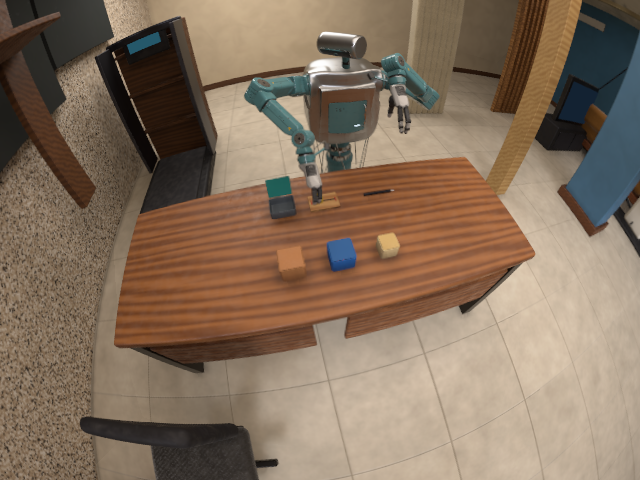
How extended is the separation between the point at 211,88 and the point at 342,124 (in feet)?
13.474

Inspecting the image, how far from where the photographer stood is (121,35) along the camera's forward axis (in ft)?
6.255

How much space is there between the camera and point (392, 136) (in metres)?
2.738

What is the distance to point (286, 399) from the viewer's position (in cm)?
129.8

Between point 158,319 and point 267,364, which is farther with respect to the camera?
point 267,364

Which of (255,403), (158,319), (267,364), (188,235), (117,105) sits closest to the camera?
(158,319)

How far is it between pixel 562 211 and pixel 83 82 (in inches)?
203.26

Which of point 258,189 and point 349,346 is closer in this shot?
point 258,189

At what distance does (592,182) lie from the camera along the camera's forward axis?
167.6 centimetres

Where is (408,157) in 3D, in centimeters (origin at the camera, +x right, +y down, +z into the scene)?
(90.9, -84.8, 250.2)

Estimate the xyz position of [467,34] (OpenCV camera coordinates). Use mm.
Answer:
(3122, -4350, 3715)

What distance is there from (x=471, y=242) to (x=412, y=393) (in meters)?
0.931

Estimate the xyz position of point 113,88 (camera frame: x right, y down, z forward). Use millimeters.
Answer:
(-1797, -1319, 1507)

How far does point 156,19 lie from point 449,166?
487.5cm

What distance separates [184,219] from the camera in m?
1.128

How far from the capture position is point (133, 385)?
128.5 centimetres

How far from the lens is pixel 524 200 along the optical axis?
6.996 feet

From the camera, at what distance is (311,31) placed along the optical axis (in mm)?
3548

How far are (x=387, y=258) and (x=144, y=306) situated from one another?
38.84 inches

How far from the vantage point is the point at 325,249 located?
39.42 inches

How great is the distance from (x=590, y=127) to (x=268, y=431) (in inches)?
227.34

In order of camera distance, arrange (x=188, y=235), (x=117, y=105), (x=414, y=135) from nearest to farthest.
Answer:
(x=188, y=235) < (x=117, y=105) < (x=414, y=135)

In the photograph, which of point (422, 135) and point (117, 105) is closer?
point (117, 105)
